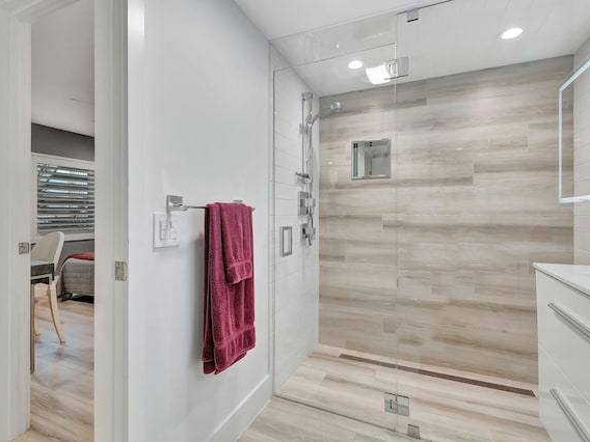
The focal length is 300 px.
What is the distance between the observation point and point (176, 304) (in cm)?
131

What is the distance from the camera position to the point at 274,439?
1645 millimetres

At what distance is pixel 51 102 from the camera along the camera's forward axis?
149 inches

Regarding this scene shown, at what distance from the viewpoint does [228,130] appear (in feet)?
5.35

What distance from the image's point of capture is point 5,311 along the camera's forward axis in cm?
150

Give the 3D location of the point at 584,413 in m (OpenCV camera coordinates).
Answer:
(1.03, 0.69, 1.08)

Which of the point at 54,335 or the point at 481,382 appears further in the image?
the point at 54,335

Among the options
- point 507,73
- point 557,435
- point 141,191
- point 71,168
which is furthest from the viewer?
point 71,168

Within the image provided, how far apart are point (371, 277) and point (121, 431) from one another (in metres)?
1.47

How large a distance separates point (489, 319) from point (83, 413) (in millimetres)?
2600

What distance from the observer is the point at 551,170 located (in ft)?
5.76

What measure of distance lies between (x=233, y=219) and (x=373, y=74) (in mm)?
1258

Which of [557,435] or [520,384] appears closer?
[557,435]

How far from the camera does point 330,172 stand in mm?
2028

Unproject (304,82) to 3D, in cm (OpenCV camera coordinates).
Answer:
(7, -93, 205)

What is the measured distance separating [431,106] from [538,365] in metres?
1.72

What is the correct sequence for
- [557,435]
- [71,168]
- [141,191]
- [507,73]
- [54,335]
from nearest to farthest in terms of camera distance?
[141,191] < [557,435] < [507,73] < [54,335] < [71,168]

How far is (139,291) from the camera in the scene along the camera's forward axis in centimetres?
110

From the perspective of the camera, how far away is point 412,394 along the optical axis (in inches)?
76.2

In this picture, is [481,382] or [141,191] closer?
[141,191]

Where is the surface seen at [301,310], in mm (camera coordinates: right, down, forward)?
(47, 622, 2103)

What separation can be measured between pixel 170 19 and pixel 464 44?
1710 millimetres

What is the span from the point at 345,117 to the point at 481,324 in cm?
167
